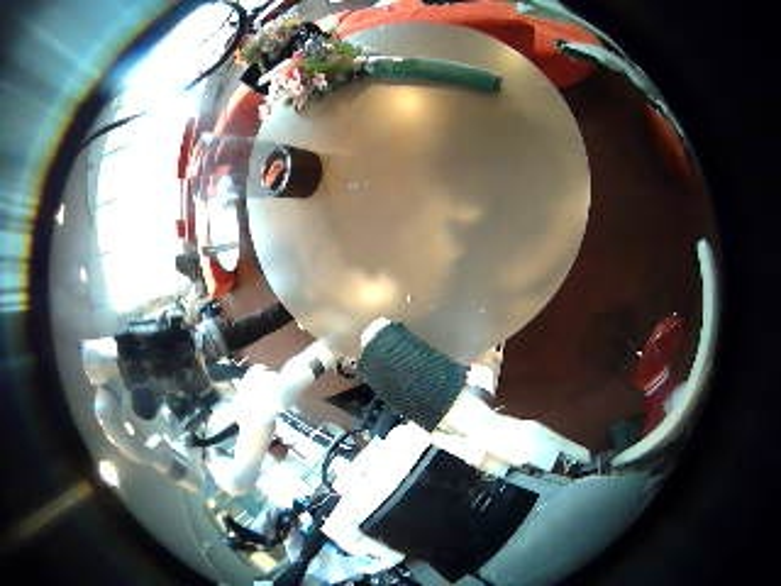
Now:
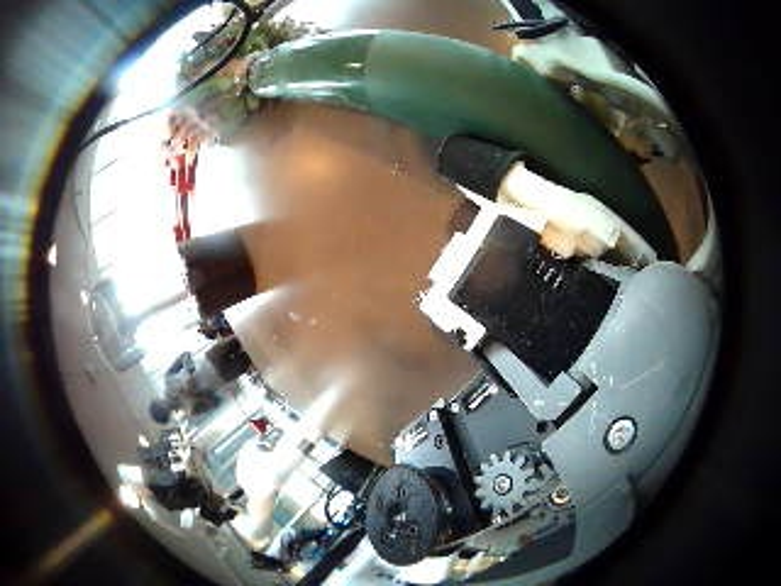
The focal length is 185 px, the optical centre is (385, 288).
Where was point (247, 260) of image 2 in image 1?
[321, 166]
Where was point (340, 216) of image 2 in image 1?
[396, 129]
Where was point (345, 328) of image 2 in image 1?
[391, 178]
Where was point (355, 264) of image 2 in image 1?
[401, 145]
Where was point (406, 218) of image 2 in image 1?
[422, 126]
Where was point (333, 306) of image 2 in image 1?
[386, 168]
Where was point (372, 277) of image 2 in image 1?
[408, 148]
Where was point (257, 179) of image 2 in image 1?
[345, 121]
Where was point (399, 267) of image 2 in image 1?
[419, 141]
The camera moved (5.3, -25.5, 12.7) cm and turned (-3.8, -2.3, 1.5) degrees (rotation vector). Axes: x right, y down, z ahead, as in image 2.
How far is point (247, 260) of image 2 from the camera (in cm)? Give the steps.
Match in image 1: (321, 166)
Lens distortion: too large to triangulate
Depth by eye ≈ 21.8 cm
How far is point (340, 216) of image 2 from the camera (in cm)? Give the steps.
Match in image 1: (396, 129)
Lens distortion: too large to triangulate
Depth by eye ≈ 12.0 cm
